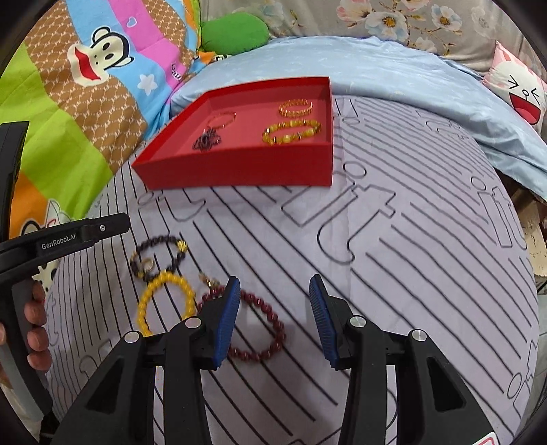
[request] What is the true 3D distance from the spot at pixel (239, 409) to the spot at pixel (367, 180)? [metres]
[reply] 0.229 metres
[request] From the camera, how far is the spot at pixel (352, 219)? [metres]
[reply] 0.174 metres
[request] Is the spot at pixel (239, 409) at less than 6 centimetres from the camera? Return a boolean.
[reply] false
